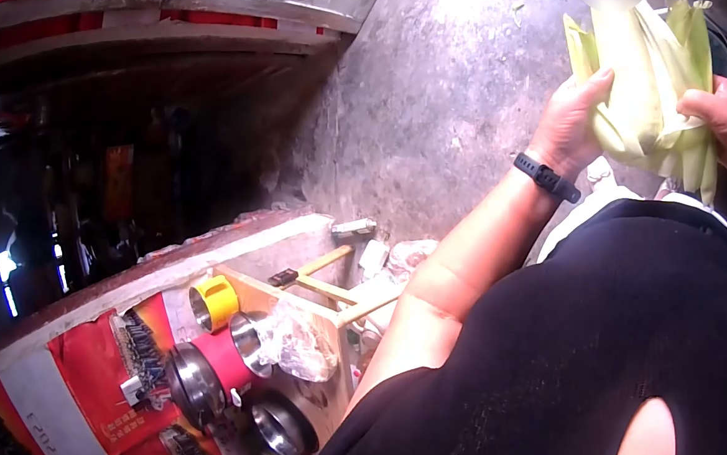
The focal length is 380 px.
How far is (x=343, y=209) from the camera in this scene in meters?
1.796

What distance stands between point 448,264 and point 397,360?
0.356 feet

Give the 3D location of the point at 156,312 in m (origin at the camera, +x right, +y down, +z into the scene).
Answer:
(-0.744, 0.262, 1.166)

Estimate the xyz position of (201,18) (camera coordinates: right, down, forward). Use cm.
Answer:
(-60.1, -69.8, 108.0)

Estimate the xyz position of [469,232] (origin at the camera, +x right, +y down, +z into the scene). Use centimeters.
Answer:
(10.0, 0.5, 34.8)

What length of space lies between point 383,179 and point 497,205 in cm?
128.0

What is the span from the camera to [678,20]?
218 mm

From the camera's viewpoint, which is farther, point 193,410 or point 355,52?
point 355,52

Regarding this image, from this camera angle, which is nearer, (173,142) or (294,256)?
(294,256)

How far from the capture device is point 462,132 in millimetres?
1325

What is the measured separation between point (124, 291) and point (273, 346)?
0.626 metres

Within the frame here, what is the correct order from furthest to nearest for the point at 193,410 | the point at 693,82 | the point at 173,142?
the point at 173,142 → the point at 193,410 → the point at 693,82

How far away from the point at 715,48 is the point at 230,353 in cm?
160.6

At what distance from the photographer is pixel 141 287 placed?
114.7cm

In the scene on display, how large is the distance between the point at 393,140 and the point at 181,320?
106.7cm

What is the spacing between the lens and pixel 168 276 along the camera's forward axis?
123.8 cm

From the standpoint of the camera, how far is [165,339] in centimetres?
118.7

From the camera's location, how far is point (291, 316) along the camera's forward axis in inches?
39.27

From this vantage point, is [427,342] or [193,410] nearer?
[427,342]

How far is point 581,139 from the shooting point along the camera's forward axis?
1.006 feet

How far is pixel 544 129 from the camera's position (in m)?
0.323

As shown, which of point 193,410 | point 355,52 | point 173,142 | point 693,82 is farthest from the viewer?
point 173,142

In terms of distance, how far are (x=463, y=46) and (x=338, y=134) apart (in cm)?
69.8
